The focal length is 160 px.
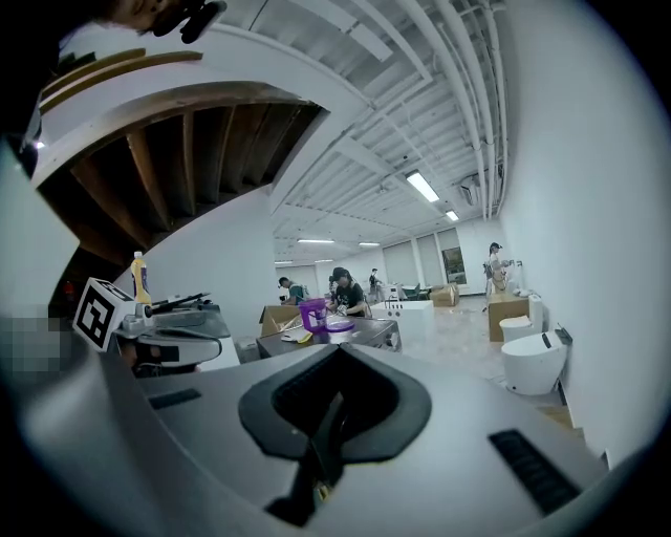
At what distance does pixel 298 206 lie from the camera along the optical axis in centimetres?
287.1

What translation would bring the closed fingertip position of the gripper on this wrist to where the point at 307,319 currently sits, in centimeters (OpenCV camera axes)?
(-17.0, 23.6, 75.1)

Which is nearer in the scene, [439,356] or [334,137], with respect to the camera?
[334,137]

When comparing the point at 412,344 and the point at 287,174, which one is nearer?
the point at 287,174

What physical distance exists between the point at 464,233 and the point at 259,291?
545.3 cm

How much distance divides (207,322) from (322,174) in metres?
2.281

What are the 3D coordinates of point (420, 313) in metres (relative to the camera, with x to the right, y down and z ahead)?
(1.607, 0.892, 2.868)

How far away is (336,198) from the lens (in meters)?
2.864

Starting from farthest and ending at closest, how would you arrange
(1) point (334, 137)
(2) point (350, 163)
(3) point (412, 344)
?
(3) point (412, 344) → (2) point (350, 163) → (1) point (334, 137)

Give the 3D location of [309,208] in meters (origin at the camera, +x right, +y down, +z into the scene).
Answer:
(-0.587, -1.191, 3.031)

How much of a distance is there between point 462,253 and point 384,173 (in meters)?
3.947

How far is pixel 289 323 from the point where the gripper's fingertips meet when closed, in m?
1.266

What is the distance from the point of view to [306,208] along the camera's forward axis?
300.5 cm

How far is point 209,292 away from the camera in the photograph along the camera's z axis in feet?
4.389

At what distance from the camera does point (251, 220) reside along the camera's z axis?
177.0 cm

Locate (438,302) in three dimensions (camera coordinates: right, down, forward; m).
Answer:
(3.063, 1.073, 4.378)

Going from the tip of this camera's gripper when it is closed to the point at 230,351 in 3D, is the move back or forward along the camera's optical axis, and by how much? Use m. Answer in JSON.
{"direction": "forward", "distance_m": 0.359}

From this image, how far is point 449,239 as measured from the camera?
4.350 meters

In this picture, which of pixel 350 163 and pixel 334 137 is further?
pixel 350 163

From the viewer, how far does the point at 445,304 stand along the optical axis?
4.244m

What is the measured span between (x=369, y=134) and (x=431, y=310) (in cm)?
343.0

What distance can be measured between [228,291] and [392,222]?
14.670ft

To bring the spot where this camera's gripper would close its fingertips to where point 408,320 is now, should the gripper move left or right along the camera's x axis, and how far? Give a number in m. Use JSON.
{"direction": "right", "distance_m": 1.448}

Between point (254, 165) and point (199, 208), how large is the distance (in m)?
0.725

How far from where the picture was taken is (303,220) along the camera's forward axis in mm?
3516

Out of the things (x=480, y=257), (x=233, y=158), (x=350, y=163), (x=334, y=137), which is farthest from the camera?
(x=480, y=257)

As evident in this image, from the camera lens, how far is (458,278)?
13.764 ft
